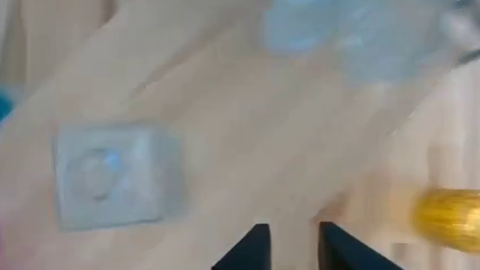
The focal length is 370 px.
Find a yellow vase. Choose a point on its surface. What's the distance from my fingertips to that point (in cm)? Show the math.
Where the fingertips would meet: at (296, 238), depth ~ 10.9 cm
Yellow vase: at (462, 219), depth ~ 32.3 cm
Forward = object depth - fingertip depth = 32.3 - 10.9 = 21.4 cm
Right of the fingertips ~ 16.9 cm
Down from the fingertips ~ 2.0 cm
Total distance = sqrt(forward**2 + right**2 + down**2) = sqrt(21.4**2 + 16.9**2 + 2.0**2) = 27.3 cm
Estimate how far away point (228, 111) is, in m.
0.253
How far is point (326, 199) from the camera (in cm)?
25.4
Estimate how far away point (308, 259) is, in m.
0.397
